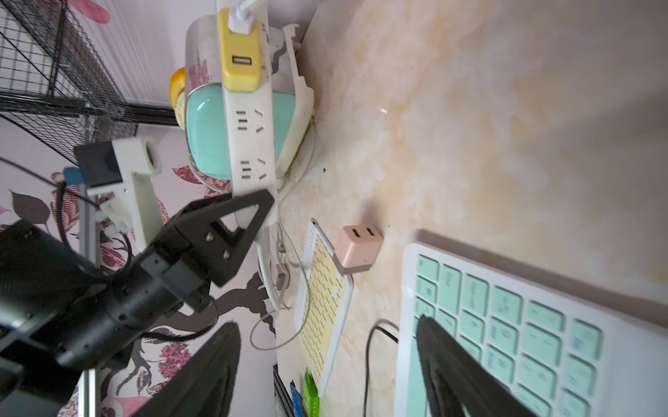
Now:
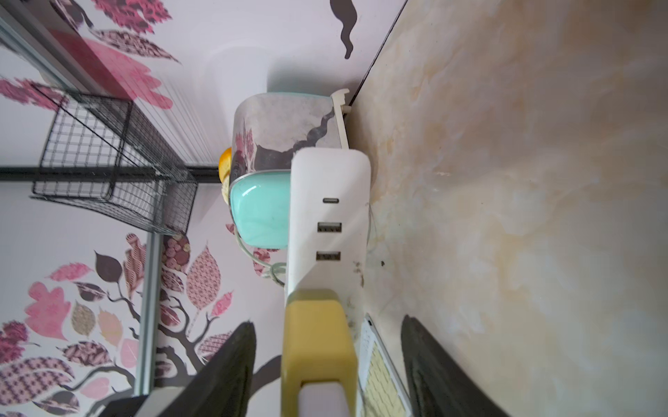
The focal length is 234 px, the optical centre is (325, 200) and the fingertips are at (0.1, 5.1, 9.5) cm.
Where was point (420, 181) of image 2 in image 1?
[351, 90]
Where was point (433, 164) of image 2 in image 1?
[360, 74]
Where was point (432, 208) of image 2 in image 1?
[359, 107]
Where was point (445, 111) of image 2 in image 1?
[368, 30]
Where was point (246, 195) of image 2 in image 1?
[202, 109]
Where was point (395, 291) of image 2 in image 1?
[333, 187]
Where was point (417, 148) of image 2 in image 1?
[350, 65]
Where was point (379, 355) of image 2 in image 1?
[320, 242]
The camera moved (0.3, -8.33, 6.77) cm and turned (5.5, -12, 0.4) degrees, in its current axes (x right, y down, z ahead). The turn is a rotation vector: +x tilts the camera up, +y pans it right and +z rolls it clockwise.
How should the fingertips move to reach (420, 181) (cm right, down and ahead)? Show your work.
Match in image 1: (351, 90)
Lens distortion: small, but non-square pixels can throw off triangulation
Depth by eye ≈ 22.4 cm
Right of the camera ≈ 9.0 cm
Down from the camera ≈ -1.7 cm
Offset = (right, down, depth) − fingertips = (9.0, -1.7, 22.4) − (0.1, 5.1, 9.5) = (8.9, -6.8, 12.9) cm
Between the fingers? no
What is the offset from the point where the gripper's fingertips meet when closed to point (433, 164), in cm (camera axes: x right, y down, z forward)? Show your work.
Match in image 1: (360, 74)
Lens distortion: small, but non-square pixels can throw off triangulation
Depth by eye ≈ 20.6 cm
Right of the camera ≈ 9.5 cm
Down from the camera ≈ -2.9 cm
Offset = (right, down, depth) − fingertips = (9.5, -2.9, 20.6) − (0.1, 5.1, 9.5) = (9.4, -8.0, 11.1) cm
Between the fingers? no
